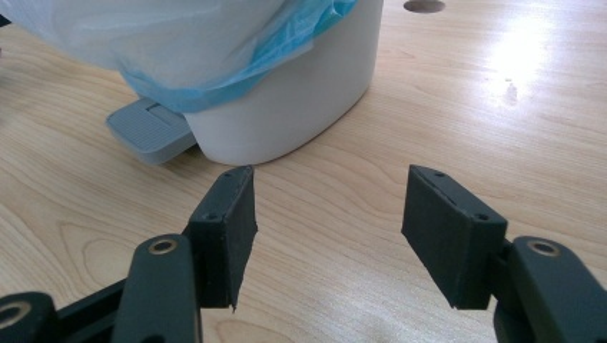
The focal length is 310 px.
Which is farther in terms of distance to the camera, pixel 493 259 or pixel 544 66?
pixel 544 66

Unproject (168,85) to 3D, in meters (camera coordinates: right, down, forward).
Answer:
(-0.069, -0.044, 0.160)

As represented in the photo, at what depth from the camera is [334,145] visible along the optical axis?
220mm

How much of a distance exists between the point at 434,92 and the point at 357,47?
0.084 metres

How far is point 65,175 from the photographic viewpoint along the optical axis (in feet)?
0.735

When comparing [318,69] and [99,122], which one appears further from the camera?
[99,122]

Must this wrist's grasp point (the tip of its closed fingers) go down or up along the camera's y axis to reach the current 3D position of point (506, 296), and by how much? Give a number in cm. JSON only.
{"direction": "down", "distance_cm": 2.0}

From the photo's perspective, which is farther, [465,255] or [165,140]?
[165,140]

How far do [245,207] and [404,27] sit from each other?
33.0 centimetres

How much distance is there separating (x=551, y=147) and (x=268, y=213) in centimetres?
18.8

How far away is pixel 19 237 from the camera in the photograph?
18.8 centimetres

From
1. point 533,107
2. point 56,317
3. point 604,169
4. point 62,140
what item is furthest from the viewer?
point 62,140

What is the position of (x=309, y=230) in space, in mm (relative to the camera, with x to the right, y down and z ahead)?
(4, 34, 175)

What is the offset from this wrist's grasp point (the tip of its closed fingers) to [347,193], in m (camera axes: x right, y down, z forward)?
(0.018, 0.007, 0.078)

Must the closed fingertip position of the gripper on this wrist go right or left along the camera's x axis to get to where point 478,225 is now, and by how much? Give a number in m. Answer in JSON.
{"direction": "right", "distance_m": 0.030}

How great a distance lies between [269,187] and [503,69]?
0.751ft

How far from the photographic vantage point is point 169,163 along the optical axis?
22.2 centimetres

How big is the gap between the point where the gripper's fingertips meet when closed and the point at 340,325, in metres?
0.070

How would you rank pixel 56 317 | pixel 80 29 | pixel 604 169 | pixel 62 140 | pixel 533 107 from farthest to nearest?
pixel 62 140 > pixel 533 107 > pixel 604 169 > pixel 80 29 > pixel 56 317

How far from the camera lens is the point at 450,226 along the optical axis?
77 millimetres

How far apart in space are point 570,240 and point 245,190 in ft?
0.559

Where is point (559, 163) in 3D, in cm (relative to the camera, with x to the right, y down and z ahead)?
(15.9, -0.5, 19.1)

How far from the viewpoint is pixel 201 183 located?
0.678 feet

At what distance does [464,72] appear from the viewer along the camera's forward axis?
0.269m

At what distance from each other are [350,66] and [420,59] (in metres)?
0.116

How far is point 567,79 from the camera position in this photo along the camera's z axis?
25.0 cm

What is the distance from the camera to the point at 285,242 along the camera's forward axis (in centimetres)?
17.2
